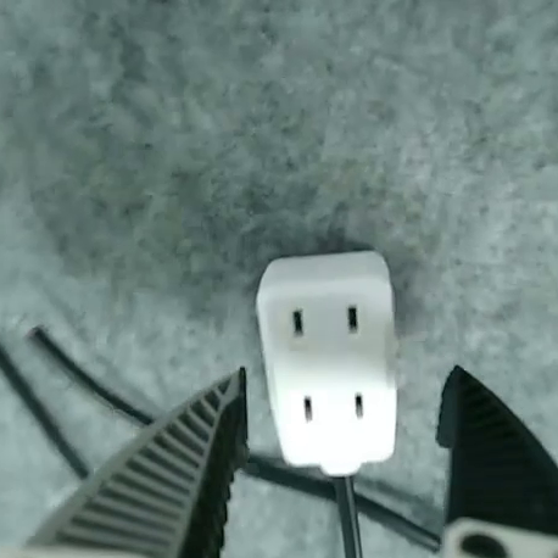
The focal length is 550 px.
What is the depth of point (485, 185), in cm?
12.3
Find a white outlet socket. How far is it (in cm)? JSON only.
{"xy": [327, 358], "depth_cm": 12.1}
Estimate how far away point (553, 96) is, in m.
0.114
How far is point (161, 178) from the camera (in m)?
0.132
